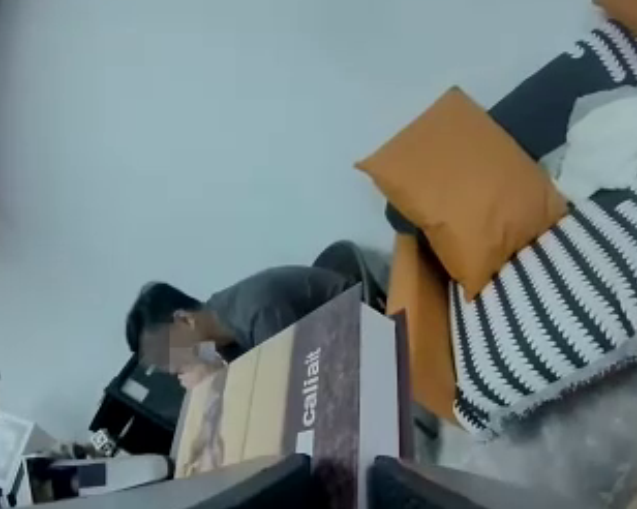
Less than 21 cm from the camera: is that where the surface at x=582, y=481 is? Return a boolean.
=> false
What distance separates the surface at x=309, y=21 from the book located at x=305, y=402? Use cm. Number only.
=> 111.9
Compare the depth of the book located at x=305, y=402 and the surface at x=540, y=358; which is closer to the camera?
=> book located at x=305, y=402
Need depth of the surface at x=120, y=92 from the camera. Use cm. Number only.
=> 115.5
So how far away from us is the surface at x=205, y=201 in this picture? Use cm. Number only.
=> 133.8
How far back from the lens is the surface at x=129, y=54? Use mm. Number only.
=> 1064
